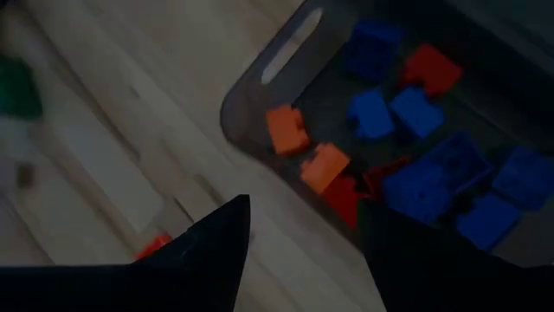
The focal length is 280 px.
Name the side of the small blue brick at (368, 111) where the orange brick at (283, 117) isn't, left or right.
right
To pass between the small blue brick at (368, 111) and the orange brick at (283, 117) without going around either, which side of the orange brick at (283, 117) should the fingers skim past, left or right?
right
